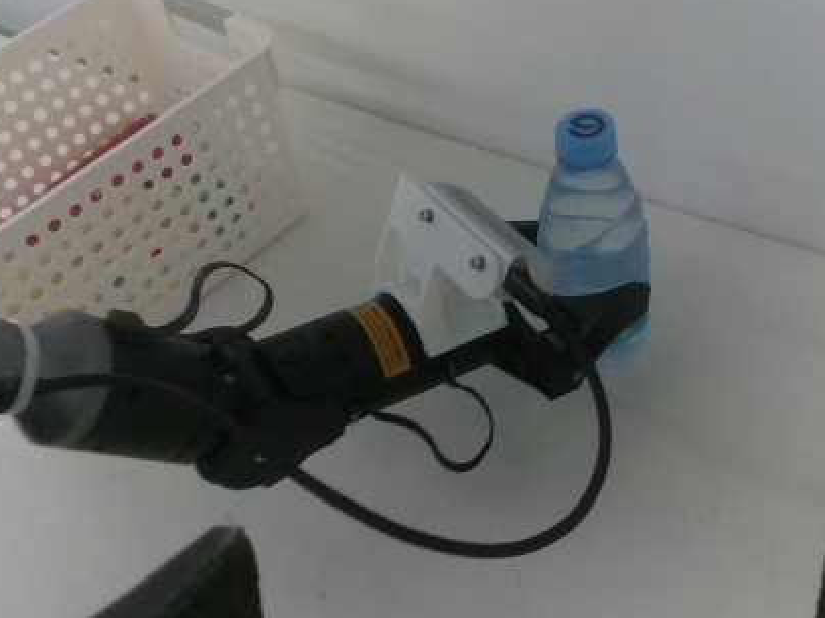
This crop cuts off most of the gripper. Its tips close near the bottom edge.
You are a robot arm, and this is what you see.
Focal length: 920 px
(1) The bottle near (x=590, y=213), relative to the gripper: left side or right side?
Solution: Right for the bottle near (x=590, y=213).
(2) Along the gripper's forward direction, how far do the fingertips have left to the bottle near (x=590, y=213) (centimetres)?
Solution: 37.0 centimeters from the fingertips.
